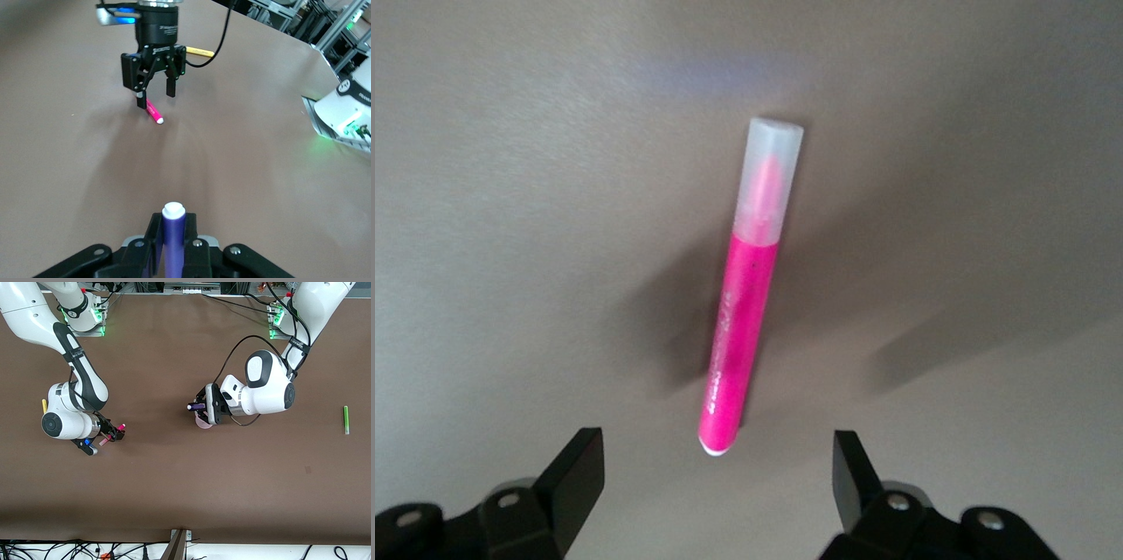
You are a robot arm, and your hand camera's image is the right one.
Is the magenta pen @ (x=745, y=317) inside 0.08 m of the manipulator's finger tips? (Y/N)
Y.
